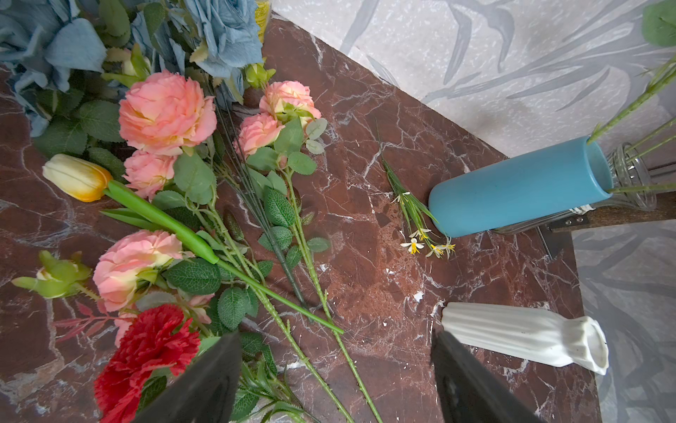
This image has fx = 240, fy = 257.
Where do I need to move, side to side and up and down, to be pointing at the red flower, in centimeters?
Answer: left by 13 centimetres, then down by 6 centimetres
What forward distance along the gripper's pointing direction separates the fingertips from the yellow tulip at (81, 178), in centimeters?
Answer: 13 centimetres
Determine the axial distance between the fingertips and the white vase. Answer in centimeters.
Answer: 13 centimetres
From the wrist camera, does the yellow tulip at (81, 178) show up left or right of the gripper?
Answer: left
How much does the wrist need to advance for the fingertips to be even with the red flower, in centimeters?
Answer: 4 centimetres
